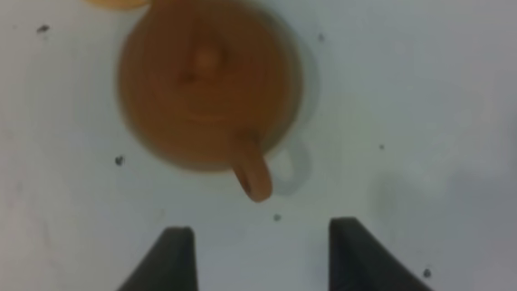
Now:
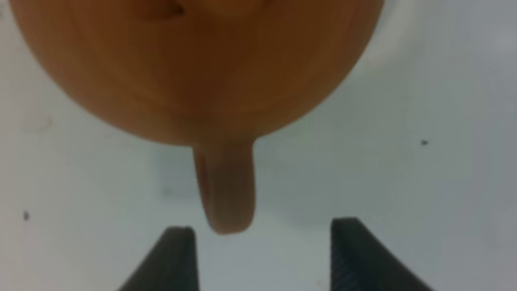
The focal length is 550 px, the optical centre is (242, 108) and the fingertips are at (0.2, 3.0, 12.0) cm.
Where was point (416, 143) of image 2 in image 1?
[377, 146]
